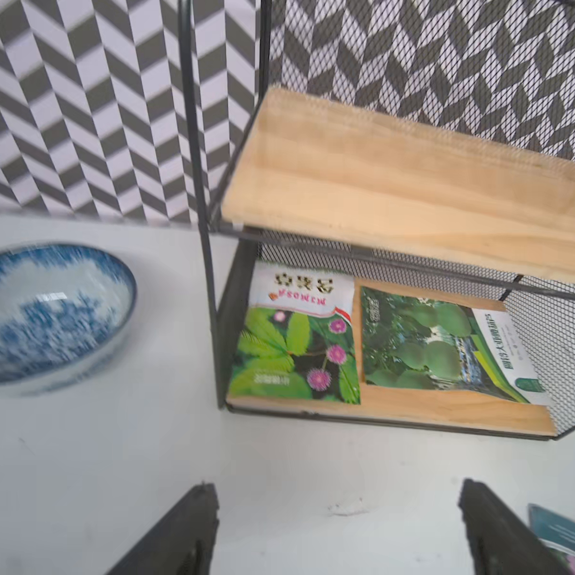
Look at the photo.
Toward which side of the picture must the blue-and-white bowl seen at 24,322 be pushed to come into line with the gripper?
Right

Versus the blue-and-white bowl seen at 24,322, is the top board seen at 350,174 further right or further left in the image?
Right

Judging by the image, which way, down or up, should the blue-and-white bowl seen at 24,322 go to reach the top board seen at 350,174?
Up

